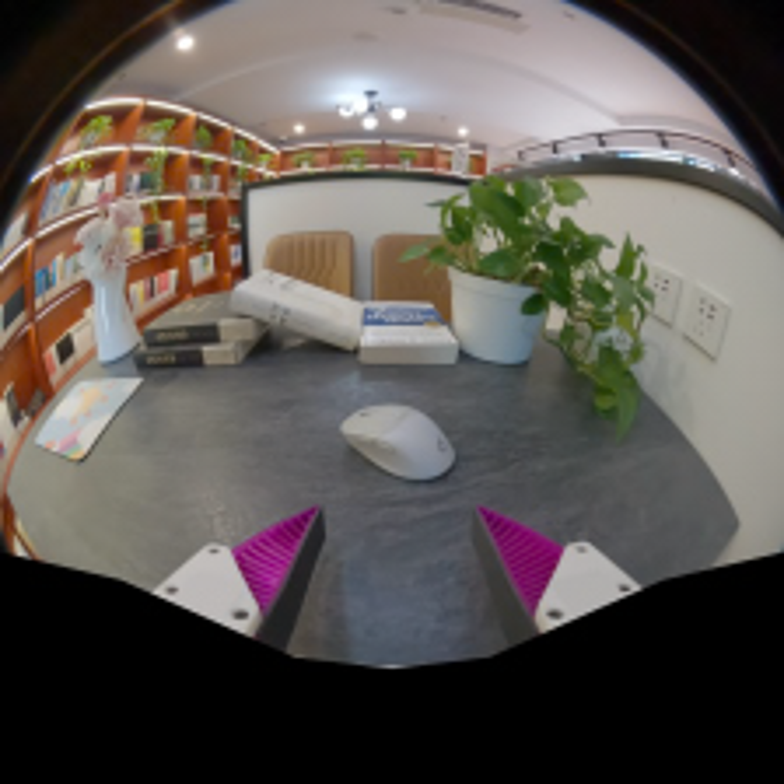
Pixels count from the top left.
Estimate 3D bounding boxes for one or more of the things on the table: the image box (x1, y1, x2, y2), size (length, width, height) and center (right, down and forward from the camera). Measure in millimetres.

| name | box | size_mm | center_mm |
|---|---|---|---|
| white computer mouse | [340, 406, 455, 480] | [99, 47, 38] | [4, 46, 267] |

